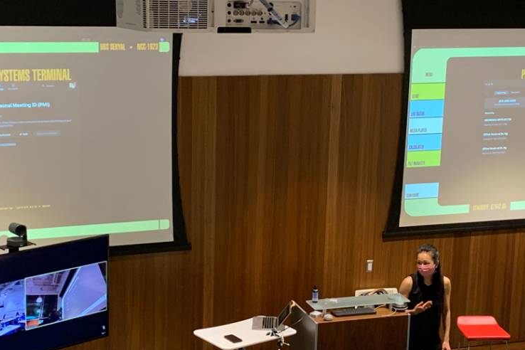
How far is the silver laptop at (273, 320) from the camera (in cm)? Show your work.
Edges: (252, 325), (293, 306)
Physical span ≈ 29.6 cm
Span in pixels = √((293 - 252)² + (325 - 306)²) = 45 px
Focal length ≈ 970 px
Distance from the camera = focal length · physical span / span in pixels = 970 · 29.6 / 45 = 638.0 cm
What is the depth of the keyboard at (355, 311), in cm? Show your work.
Edges: (331, 313), (375, 309)
Physical span ≈ 29.4 cm
Span in pixels = √((375 - 331)² + (313 - 309)²) = 44 px
Distance from the camera = focal length · physical span / span in pixels = 970 · 29.4 / 44 = 648.1 cm
